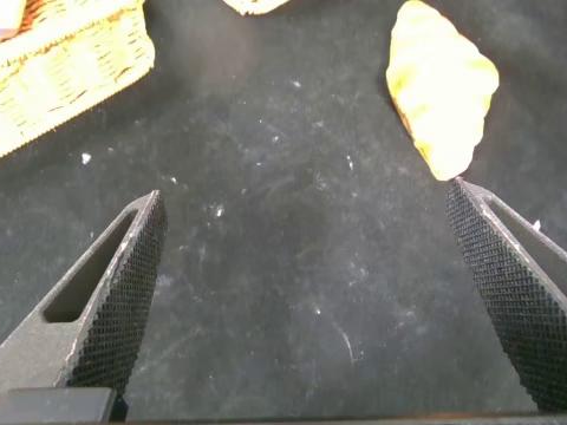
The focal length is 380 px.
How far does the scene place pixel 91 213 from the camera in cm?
22.9

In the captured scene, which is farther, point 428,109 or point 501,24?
point 501,24

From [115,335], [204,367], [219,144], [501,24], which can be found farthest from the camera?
[501,24]

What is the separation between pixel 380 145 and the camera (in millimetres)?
287

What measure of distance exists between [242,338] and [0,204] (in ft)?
0.533

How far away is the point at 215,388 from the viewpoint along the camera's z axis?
209mm

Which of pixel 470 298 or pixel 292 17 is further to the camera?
pixel 292 17

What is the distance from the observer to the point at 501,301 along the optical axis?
0.306 feet

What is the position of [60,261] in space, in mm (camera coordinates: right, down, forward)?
(-128, 28, 215)

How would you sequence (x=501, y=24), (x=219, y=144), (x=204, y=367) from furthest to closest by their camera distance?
(x=501, y=24)
(x=219, y=144)
(x=204, y=367)

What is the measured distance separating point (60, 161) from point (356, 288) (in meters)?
0.203

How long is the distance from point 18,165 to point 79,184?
38 millimetres

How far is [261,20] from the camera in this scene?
309mm

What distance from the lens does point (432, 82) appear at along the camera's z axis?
0.901ft

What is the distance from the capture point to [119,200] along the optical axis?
0.771 ft

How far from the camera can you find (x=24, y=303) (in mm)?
204

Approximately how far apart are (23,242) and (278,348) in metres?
0.159

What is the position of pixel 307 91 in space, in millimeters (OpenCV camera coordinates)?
(18, -93, 293)

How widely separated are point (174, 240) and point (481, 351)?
206mm

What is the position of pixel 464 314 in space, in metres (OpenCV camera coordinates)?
(0.119, 0.067, 0.251)

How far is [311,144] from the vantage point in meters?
0.276

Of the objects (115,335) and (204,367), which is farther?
(204,367)
